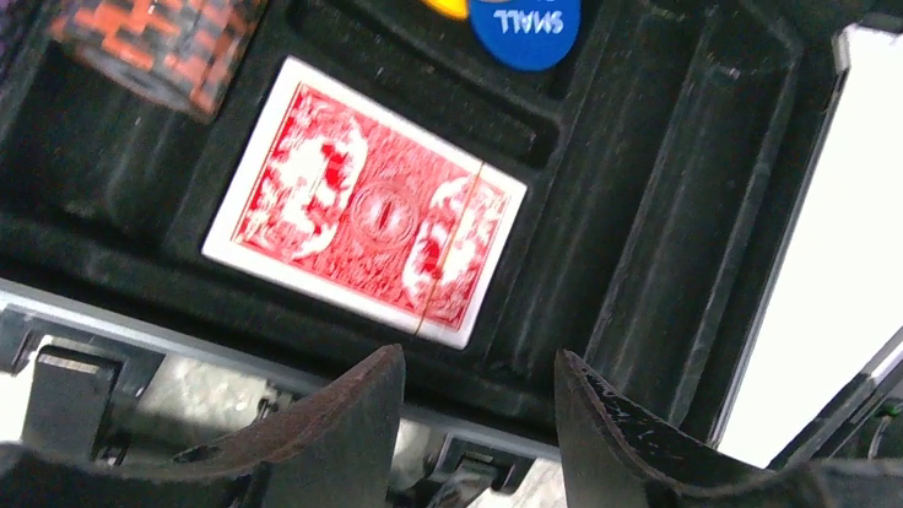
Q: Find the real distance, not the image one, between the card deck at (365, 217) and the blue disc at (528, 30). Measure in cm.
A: It comes to 9.9 cm.
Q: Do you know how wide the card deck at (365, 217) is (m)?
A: I'd estimate 0.089 m.
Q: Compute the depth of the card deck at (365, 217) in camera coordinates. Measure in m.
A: Maybe 0.173 m.
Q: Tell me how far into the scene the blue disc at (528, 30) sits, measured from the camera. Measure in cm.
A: About 20.3 cm from the camera.
